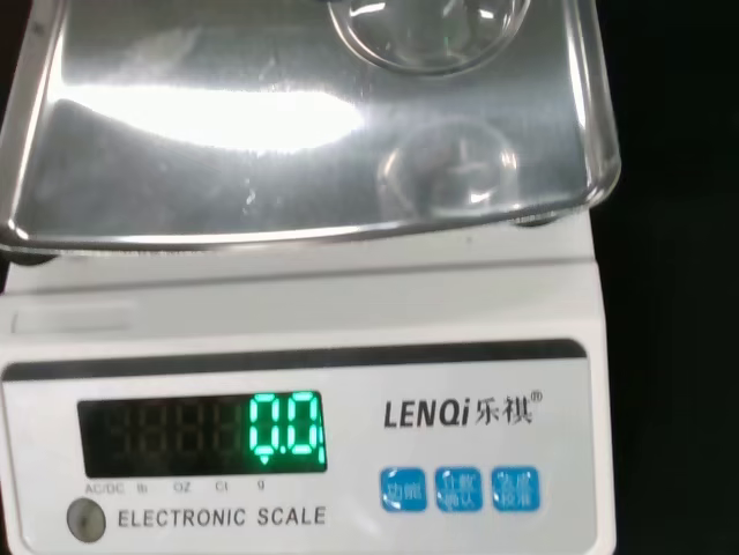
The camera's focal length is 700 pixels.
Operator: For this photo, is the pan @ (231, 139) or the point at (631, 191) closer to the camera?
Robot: the pan @ (231, 139)
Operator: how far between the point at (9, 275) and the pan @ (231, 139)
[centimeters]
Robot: 8.7 centimeters
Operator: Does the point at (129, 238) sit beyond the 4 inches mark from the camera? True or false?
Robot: true
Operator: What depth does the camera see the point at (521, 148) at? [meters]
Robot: 0.205 meters
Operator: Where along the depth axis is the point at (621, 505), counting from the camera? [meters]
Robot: 0.227 meters
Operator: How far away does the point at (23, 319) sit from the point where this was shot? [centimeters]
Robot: 22.5 centimeters
